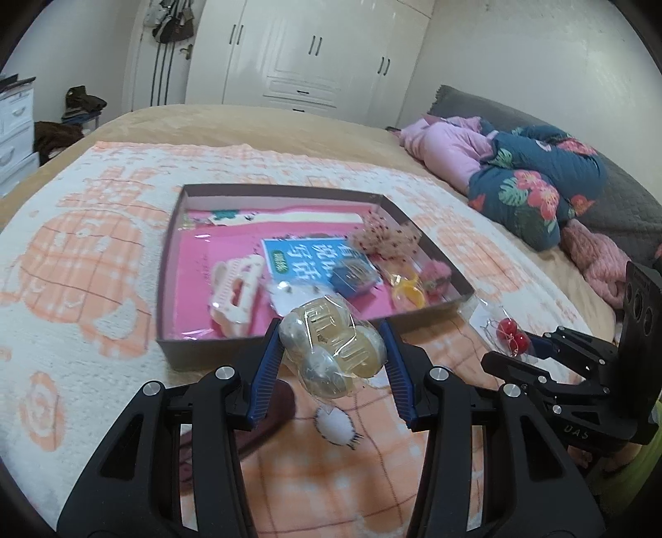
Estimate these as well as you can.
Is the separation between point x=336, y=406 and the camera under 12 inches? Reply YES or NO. YES
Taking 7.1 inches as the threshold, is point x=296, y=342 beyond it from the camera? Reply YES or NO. NO
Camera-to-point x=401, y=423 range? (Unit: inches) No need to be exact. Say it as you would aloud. six inches
